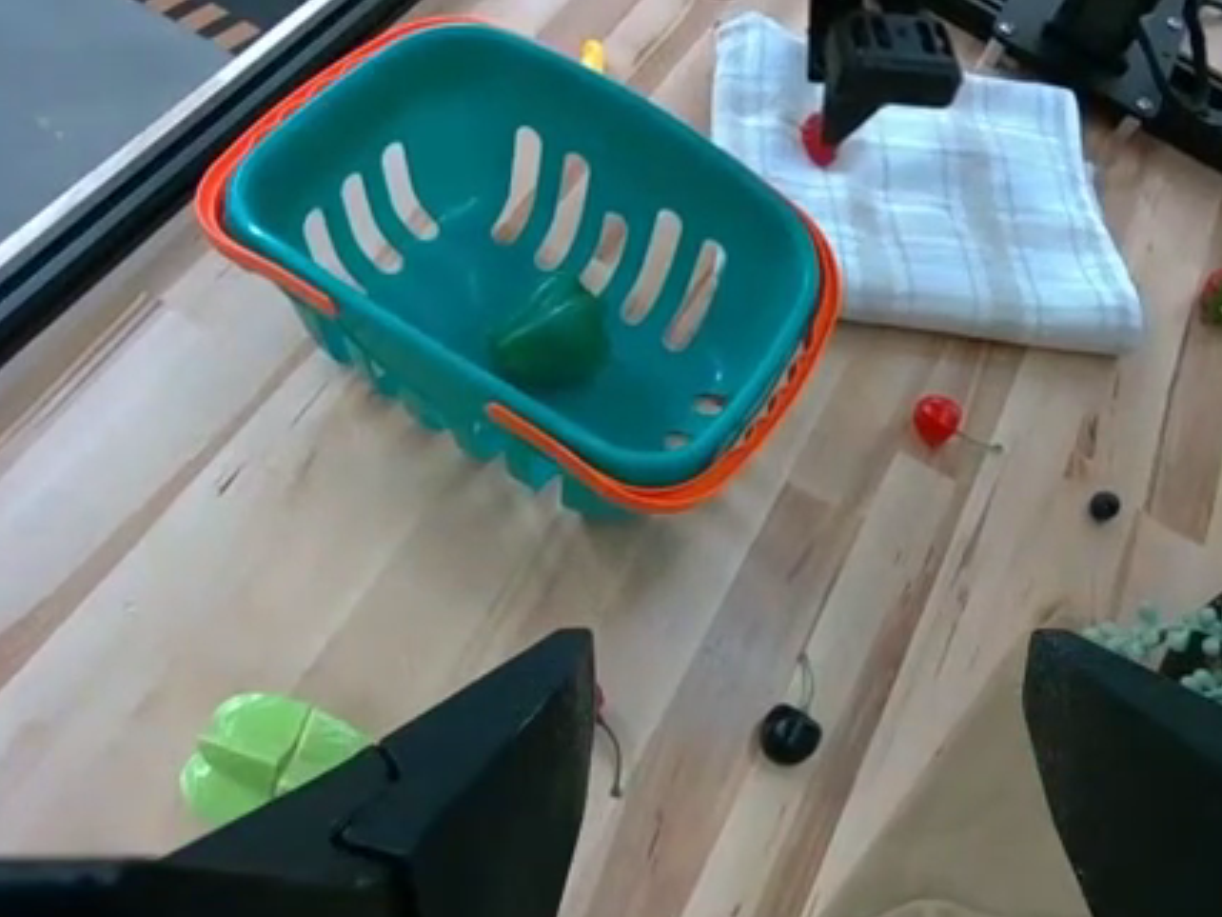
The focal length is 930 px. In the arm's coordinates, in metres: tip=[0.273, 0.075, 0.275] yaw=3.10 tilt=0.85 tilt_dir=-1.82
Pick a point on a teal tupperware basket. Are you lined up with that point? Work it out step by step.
Teal tupperware basket: at (463, 169)
Spot straight below the gripper: (602, 894)
Gap right in the picture ≈ -0.094 m
Gap up in the picture ≈ 0.316 m
Picture right, in the arm's axes = (cos(yaw), sin(yaw)) = (cos(3.10), sin(3.10)) = (-0.999, 0.042)
Picture up, in the arm's axes = (-sin(yaw), cos(yaw)) = (-0.042, -0.999)
Move = gap right * picture right + gap up * picture up = -0.094 * (-0.999, 0.042) + 0.316 * (-0.042, -0.999) = (0.081, -0.320) m
New position = tip + move = (0.273, 0.075) + (0.081, -0.320) = (0.354, -0.245) m
Distance to move = sqrt(0.081^2 + (-0.320)^2) = 0.330 m
Lined up (within 0.02 m)? 0.330 >= 0.02, so no
